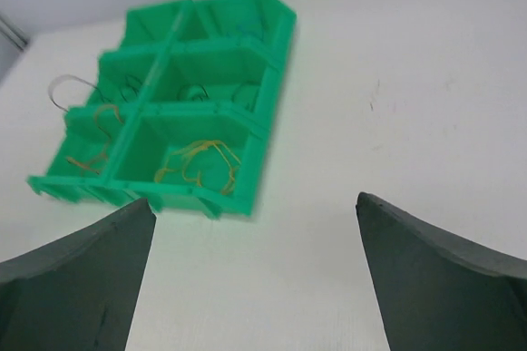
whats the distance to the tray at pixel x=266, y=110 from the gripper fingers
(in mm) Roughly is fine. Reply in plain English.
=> Looks like 334 millimeters.
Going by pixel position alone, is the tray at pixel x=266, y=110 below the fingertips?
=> No.
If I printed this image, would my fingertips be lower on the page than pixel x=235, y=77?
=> Yes.
